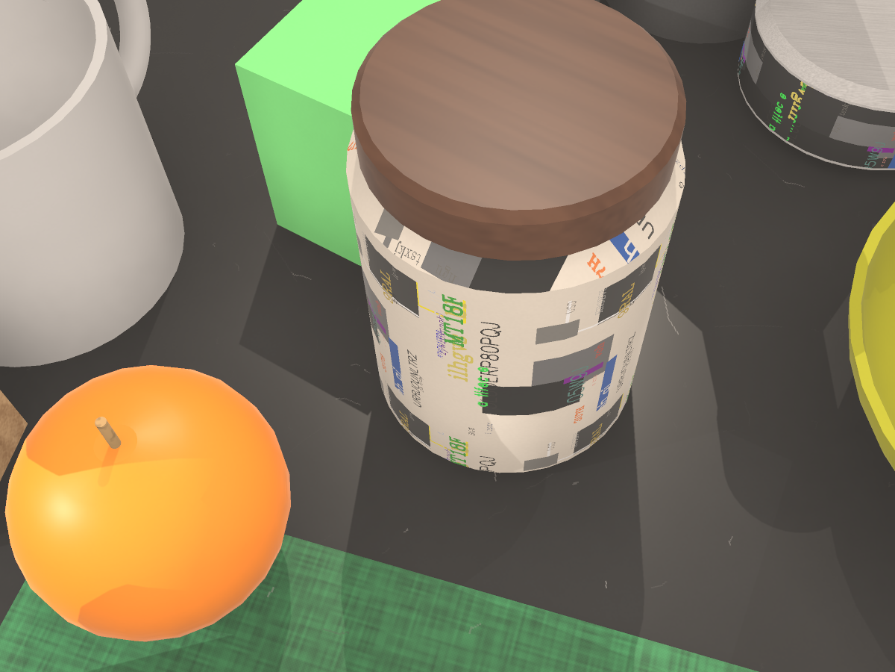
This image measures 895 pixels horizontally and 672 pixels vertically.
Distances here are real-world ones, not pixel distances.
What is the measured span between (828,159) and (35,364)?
0.266 meters

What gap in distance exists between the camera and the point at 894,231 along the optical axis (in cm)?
27.5

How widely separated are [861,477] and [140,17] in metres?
0.268

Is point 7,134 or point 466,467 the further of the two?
point 7,134

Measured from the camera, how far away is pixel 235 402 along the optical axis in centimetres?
23.5

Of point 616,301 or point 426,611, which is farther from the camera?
point 426,611

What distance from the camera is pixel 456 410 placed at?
245 millimetres

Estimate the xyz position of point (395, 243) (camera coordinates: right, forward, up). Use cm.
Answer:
(-1.1, 20.4, 1.9)

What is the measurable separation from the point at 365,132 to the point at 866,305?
0.504 ft

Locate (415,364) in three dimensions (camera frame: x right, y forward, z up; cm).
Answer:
(-0.8, 23.8, -0.7)

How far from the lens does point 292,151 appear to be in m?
0.287

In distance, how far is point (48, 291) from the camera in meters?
0.274

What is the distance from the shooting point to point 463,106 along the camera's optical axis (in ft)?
0.654

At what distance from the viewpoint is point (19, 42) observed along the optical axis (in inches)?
11.91

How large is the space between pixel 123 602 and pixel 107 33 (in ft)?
0.482

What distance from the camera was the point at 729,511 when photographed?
268 mm

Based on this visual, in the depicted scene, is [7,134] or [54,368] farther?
[7,134]

